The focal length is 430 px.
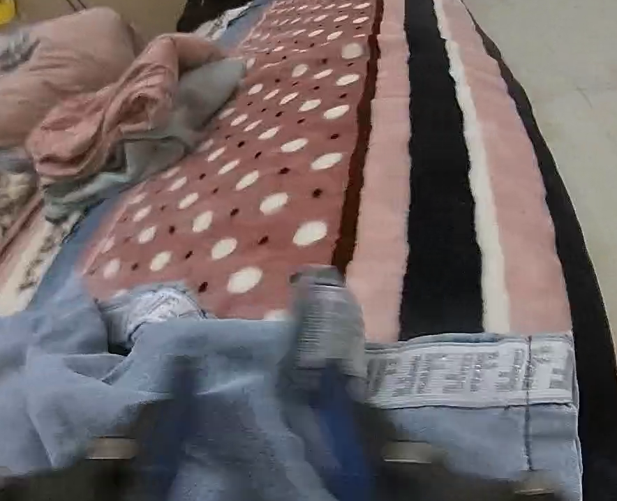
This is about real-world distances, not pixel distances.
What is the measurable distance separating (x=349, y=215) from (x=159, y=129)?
252 mm

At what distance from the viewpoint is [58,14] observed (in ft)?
6.33

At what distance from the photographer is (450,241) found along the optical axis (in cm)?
19.0

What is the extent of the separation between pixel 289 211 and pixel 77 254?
0.25m

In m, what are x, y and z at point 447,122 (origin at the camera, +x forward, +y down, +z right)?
(0.253, -0.080, 0.088)

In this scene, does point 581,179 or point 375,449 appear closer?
point 375,449

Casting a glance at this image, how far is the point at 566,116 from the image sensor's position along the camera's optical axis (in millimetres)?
954

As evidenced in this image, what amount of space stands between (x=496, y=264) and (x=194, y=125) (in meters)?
0.34

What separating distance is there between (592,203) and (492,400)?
0.85 m

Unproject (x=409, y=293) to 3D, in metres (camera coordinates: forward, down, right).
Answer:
(0.178, 0.018, 0.043)

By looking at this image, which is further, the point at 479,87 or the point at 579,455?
the point at 479,87

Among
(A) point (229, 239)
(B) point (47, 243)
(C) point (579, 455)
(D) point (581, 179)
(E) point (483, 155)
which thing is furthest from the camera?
(D) point (581, 179)

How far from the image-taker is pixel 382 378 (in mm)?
152

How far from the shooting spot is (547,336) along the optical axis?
135mm

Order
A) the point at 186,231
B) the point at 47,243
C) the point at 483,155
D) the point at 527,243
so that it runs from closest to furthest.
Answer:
1. the point at 527,243
2. the point at 483,155
3. the point at 186,231
4. the point at 47,243

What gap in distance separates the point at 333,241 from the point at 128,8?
2.33 metres

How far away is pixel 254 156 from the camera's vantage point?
32.2cm

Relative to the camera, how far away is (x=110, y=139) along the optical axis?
41.3 centimetres

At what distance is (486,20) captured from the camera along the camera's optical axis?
58.78 inches

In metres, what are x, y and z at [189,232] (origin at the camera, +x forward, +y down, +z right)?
(0.292, -0.013, -0.082)

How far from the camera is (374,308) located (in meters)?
0.18

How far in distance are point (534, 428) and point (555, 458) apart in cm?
1.3

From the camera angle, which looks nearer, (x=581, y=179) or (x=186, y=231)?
(x=186, y=231)
